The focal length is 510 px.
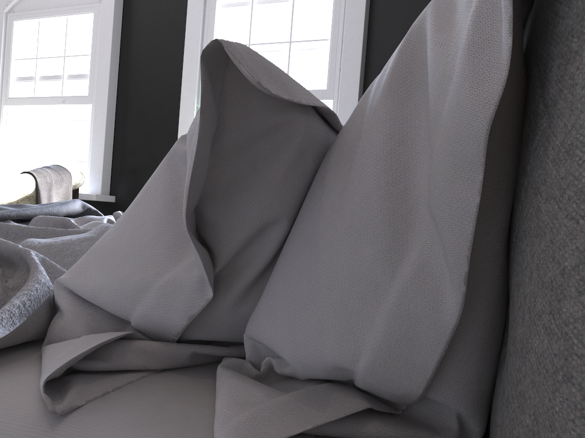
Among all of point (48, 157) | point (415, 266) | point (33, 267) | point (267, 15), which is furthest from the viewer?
point (48, 157)

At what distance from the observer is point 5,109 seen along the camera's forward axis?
240 inches

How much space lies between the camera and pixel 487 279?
1.51ft

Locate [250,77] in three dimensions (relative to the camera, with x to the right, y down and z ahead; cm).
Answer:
(-4, -13, 44)

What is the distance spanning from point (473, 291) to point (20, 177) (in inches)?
173

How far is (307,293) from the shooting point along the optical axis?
554 millimetres

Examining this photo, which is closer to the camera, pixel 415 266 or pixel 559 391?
pixel 559 391

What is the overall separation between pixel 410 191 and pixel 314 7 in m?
4.60

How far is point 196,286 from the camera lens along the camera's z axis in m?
0.63

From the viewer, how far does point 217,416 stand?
51cm

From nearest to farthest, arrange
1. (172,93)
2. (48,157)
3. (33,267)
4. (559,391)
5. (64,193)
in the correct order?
(559,391), (33,267), (64,193), (172,93), (48,157)

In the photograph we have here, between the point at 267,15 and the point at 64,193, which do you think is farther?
the point at 267,15

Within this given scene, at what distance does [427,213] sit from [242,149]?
24 centimetres

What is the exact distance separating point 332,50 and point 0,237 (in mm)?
3753

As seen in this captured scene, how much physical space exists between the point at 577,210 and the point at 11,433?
0.54 m

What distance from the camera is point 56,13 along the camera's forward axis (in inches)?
227

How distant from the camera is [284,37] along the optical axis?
15.6 feet

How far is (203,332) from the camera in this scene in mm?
681

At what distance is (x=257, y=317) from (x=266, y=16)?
471 cm

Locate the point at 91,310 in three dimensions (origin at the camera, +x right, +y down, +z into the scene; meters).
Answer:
(-0.29, 0.12, 0.72)

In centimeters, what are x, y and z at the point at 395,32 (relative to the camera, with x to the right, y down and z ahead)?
(90, -173, 444)

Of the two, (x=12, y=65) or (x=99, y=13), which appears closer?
(x=99, y=13)

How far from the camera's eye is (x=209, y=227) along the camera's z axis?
0.62m
